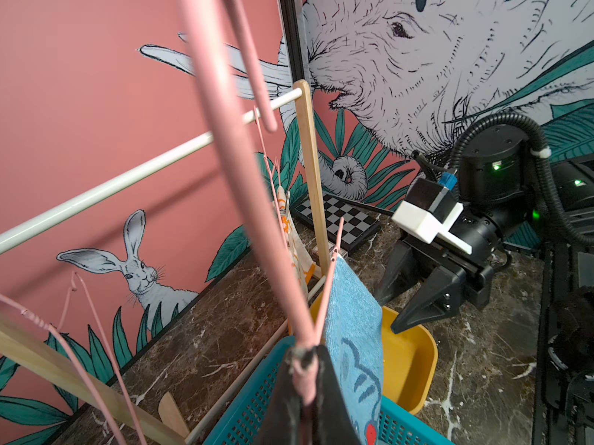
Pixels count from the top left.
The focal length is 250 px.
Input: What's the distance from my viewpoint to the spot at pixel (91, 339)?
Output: 55.8cm
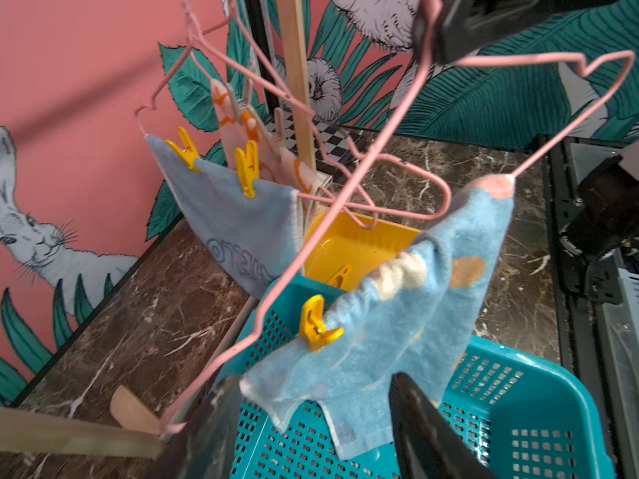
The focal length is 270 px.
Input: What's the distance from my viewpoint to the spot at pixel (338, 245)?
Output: 51.6cm
